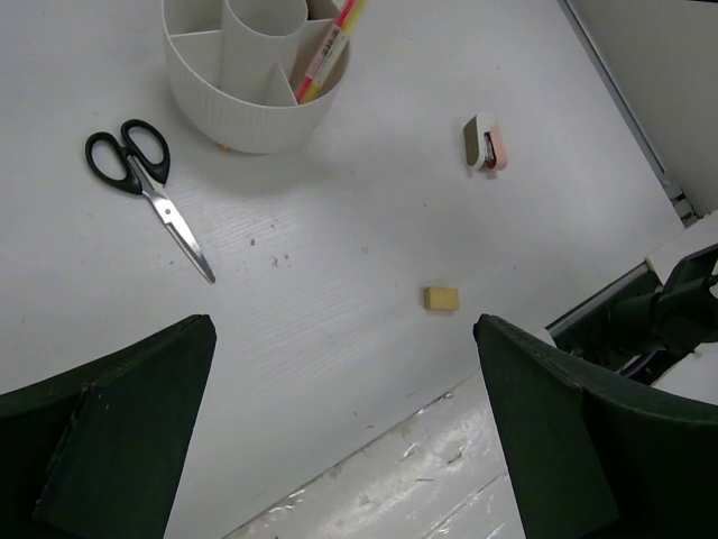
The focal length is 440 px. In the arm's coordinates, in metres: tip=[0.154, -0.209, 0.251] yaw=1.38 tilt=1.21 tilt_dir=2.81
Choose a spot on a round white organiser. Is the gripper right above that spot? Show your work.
Round white organiser: at (238, 55)
Where the gripper would land: (259, 375)
Gap right in the picture ≈ -0.042 m
Gap up in the picture ≈ 0.233 m
Picture right, in the arm's axes = (cos(yaw), sin(yaw)) = (cos(1.38), sin(1.38)) = (0.190, 0.982)
Picture up, in the arm's axes = (-sin(yaw), cos(yaw)) = (-0.982, 0.190)
Move = gap right * picture right + gap up * picture up = -0.042 * (0.190, 0.982) + 0.233 * (-0.982, 0.190) = (-0.237, 0.003) m
Target = tip + move = (0.154, -0.209) + (-0.237, 0.003) = (-0.083, -0.206) m
Distance to move = sqrt((-0.237)^2 + 0.003^2) = 0.237 m
Lined up (within 0.02 m)? 0.237 >= 0.02, so no
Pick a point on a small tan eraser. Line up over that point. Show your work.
Small tan eraser: at (438, 298)
Where the gripper would land: (259, 375)
Gap right in the picture ≈ 0.169 m
Gap up in the picture ≈ 0.078 m
Picture right, in the arm's axes = (cos(yaw), sin(yaw)) = (cos(1.38), sin(1.38)) = (0.190, 0.982)
Picture up, in the arm's axes = (-sin(yaw), cos(yaw)) = (-0.982, 0.190)
Move = gap right * picture right + gap up * picture up = 0.169 * (0.190, 0.982) + 0.078 * (-0.982, 0.190) = (-0.044, 0.181) m
Target = tip + move = (0.154, -0.209) + (-0.044, 0.181) = (0.110, -0.028) m
Distance to move = sqrt((-0.044)^2 + 0.181^2) = 0.186 m
Lined up to begin with (within 0.02 m)? 0.186 >= 0.02, so no
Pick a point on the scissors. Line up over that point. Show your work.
Scissors: at (136, 163)
Where the gripper would land: (259, 375)
Gap right in the picture ≈ -0.116 m
Gap up in the picture ≈ 0.173 m
Picture right, in the arm's axes = (cos(yaw), sin(yaw)) = (cos(1.38), sin(1.38)) = (0.190, 0.982)
Picture up, in the arm's axes = (-sin(yaw), cos(yaw)) = (-0.982, 0.190)
Move = gap right * picture right + gap up * picture up = -0.116 * (0.190, 0.982) + 0.173 * (-0.982, 0.190) = (-0.192, -0.081) m
Target = tip + move = (0.154, -0.209) + (-0.192, -0.081) = (-0.038, -0.290) m
Distance to move = sqrt((-0.192)^2 + (-0.081)^2) = 0.208 m
Lined up to begin with (within 0.02 m)? 0.208 >= 0.02, so no
